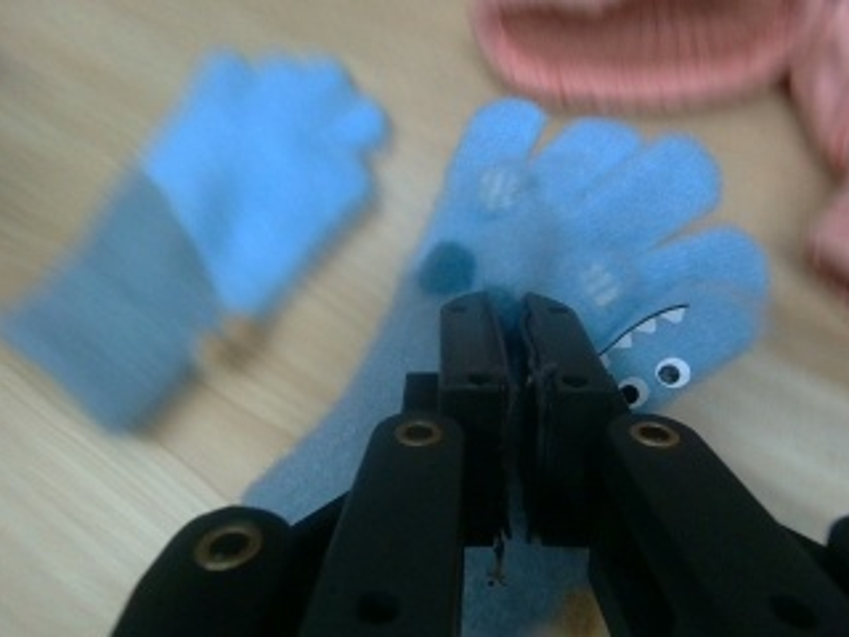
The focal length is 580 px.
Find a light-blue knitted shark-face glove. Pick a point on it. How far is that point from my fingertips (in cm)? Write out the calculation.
Where the fingertips would meet: pixel (490, 351), depth ~ 11.2 cm
Light-blue knitted shark-face glove: pixel (245, 189), depth ~ 17.8 cm
Forward = object depth - fingertip depth = 17.8 - 11.2 = 6.6 cm
Right of the fingertips ~ -7.1 cm
Down from the fingertips ~ -4.6 cm
Distance = sqrt(forward**2 + right**2 + down**2) = sqrt(6.6**2 + (-7.1)**2 + (-4.6)**2) = 10.7 cm
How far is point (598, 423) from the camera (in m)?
0.075
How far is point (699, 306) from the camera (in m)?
0.159
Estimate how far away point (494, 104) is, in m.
0.193
